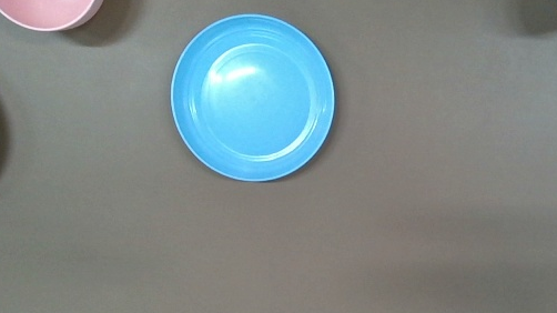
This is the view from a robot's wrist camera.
Give me the width of the blue plate, please.
A) 19.8 cm
B) 39.2 cm
C) 153.0 cm
D) 77.4 cm
Answer: A
What is the depth value of the blue plate?
A) 33.7 cm
B) 53.3 cm
Answer: B
